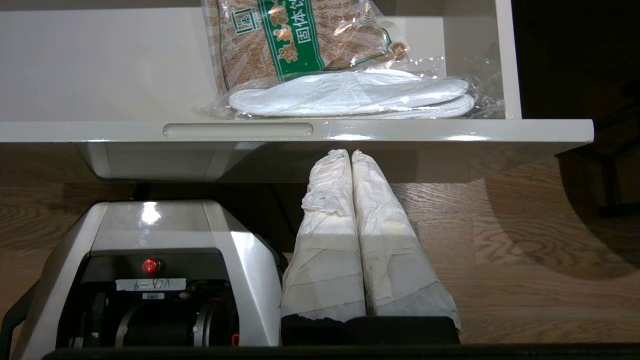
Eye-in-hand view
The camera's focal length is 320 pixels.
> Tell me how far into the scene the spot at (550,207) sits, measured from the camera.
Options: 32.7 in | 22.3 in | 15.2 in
32.7 in
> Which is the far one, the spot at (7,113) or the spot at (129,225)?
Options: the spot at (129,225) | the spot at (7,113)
the spot at (129,225)
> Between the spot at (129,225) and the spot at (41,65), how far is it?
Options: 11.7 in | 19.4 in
11.7 in
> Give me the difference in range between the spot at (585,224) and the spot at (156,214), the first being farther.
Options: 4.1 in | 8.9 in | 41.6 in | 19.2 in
8.9 in
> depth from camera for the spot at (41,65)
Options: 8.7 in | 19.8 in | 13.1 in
19.8 in
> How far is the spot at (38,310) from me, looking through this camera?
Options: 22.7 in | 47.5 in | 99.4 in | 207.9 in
22.7 in
